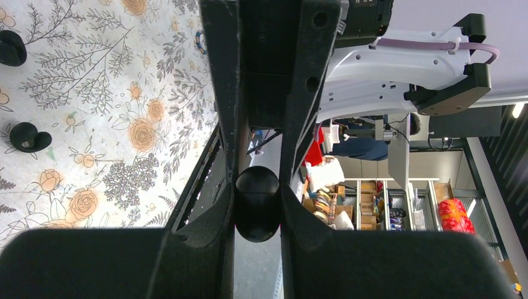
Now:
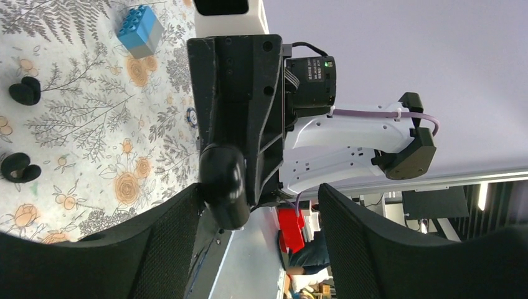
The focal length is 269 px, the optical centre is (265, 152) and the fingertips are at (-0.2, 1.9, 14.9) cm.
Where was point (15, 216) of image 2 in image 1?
[41, 182]
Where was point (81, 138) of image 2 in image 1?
[84, 92]
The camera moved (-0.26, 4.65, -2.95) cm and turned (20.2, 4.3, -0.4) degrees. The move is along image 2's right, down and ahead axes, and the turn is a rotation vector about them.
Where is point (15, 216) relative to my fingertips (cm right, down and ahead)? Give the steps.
Same point in image 1: (41, 182)
Lens distortion: small
Without the rotation = (41, 182) rotated by (-20.2, -4.3, 0.4) degrees = (-26, 291)
Parallax in y = 291 − 216 = 75 px
Pixels from centre = 291 − 152 = 139 px
Depth = (focal length × move down − pixels from centre × move ahead) / parallax = (269 × 4.65 − 139 × (-2.95)) / 75 = (1250.85 − (-410.05)) / 75 = 1660.9 / 75 = 22.1 cm
Right of the camera ≈ -20.8 cm
Down from the camera ≈ 5.3 cm
Offset = (right, down, depth) − fingertips = (-20.8, 5.3, 22.1) − (-0.2, 1.9, 14.9) = (-20.6, 3.4, 7.2) cm
Between the fingers? no
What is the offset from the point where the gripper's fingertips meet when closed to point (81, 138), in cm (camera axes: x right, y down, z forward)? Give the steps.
Same point in image 1: (84, 92)
Lens distortion: small
Without the rotation = (84, 92) rotated by (-20.2, -4.3, 0.4) degrees = (57, 186)
Parallax in y = 186 − 138 = 48 px
Pixels from centre = 186 − 152 = 34 px
Depth = (focal length × move down − pixels from centre × move ahead) / parallax = (269 × 4.65 − 34 × (-2.95)) / 48 = (1250.85 − (-100.3)) / 48 = 1351.15 / 48 = 28.1 cm
Right of the camera ≈ -19.5 cm
Down from the camera ≈ -1.5 cm
Offset = (right, down, depth) − fingertips = (-19.5, -1.5, 28.1) − (-0.2, 1.9, 14.9) = (-19.3, -3.4, 13.2) cm
Between the fingers? no
